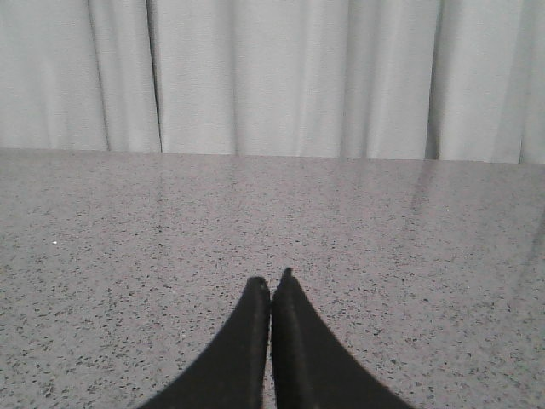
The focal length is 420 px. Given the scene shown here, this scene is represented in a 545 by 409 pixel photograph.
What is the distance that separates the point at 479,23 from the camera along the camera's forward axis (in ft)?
1.90

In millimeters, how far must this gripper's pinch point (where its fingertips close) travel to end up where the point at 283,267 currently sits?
215

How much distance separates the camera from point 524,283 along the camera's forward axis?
327 millimetres

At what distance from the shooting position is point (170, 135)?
0.58 meters

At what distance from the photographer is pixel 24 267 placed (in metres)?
0.31

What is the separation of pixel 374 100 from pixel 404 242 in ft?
0.94

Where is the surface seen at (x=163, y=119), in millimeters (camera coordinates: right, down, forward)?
(-149, -92, 573)

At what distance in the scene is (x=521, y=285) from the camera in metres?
0.33

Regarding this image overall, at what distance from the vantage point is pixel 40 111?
0.55 m

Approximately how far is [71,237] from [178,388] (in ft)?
1.08

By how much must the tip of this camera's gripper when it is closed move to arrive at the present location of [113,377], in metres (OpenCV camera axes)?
(-0.082, 0.065, 0.103)

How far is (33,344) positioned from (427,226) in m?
0.34

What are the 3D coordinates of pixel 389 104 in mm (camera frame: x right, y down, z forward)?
(166, -118, 599)

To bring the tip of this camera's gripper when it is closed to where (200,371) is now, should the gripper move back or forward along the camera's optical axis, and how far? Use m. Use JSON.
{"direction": "back", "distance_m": 0.046}

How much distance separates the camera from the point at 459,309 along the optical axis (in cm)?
29.1

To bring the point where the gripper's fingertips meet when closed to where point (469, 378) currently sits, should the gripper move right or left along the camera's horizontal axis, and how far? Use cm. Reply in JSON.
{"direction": "right", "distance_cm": 10.8}

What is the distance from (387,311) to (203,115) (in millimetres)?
387

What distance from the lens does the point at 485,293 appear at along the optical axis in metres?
0.31

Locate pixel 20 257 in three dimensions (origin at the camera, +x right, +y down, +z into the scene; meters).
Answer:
(-0.193, 0.053, 0.323)

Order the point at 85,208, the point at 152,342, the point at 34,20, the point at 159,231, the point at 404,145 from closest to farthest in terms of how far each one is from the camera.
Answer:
the point at 152,342 → the point at 159,231 → the point at 85,208 → the point at 34,20 → the point at 404,145

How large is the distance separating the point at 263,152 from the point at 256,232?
0.26 m

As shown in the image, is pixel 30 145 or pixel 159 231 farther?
pixel 30 145

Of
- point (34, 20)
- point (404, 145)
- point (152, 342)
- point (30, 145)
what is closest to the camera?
point (152, 342)

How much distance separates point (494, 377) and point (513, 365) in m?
0.02

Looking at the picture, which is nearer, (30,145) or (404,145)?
(30,145)

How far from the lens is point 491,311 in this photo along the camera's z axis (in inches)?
11.45

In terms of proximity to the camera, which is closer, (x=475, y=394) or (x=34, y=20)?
(x=475, y=394)
